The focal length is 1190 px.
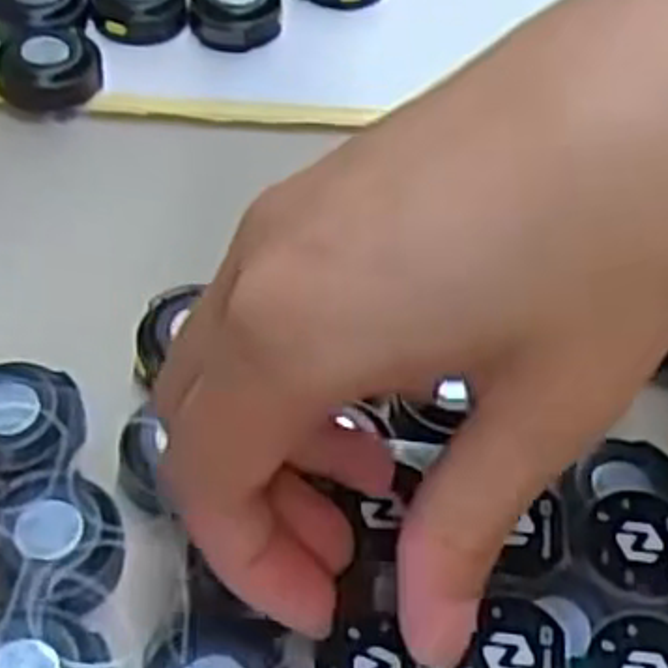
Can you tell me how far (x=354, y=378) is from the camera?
194 millimetres

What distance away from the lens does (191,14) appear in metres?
0.372

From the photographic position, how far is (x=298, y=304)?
7.49 inches

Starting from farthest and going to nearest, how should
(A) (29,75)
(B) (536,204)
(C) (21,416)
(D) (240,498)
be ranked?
(A) (29,75)
(C) (21,416)
(D) (240,498)
(B) (536,204)

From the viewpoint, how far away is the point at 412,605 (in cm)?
22.9

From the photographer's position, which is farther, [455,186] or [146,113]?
[146,113]

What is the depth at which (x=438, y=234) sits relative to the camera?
0.604 ft

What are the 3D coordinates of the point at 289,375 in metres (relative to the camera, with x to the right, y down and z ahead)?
(-0.007, 0.007, 0.195)

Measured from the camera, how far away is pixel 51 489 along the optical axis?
0.262 m

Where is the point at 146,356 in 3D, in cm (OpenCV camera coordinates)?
(-4.5, 0.5, 29.2)

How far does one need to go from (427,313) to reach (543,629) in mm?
87

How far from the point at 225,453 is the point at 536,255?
64 millimetres

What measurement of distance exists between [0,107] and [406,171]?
19.3cm

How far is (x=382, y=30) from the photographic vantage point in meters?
0.388

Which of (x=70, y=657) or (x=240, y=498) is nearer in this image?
(x=240, y=498)

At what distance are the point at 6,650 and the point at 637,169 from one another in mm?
149

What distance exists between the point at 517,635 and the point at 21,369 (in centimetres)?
12.5

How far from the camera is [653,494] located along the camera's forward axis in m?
0.263

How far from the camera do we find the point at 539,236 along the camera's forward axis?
183 millimetres

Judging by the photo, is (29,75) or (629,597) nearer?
(629,597)

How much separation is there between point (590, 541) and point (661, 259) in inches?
3.52

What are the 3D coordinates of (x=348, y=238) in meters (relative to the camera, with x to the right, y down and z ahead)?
(0.002, -0.015, 0.189)

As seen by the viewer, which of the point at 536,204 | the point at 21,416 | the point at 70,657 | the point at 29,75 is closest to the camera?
the point at 536,204
